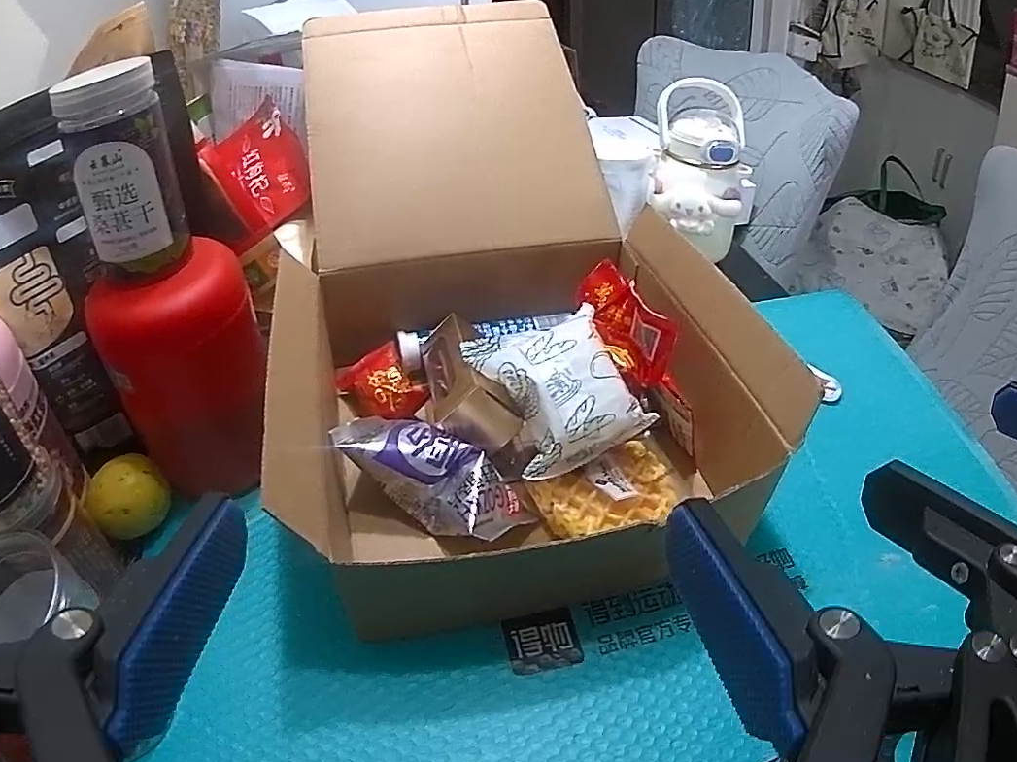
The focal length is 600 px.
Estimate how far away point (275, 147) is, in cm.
52.6
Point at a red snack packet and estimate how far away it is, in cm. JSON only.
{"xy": [643, 338], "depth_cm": 35.8}
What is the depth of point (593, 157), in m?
0.459
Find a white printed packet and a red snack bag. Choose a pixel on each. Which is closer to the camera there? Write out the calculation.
White printed packet: pixel (573, 399), depth ≈ 32.2 cm
Red snack bag: pixel (259, 167), depth ≈ 52.5 cm
Comparison: 32.2 < 52.5
Answer: white printed packet
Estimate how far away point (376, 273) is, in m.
0.422
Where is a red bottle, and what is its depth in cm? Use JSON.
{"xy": [179, 342], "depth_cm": 29.6}
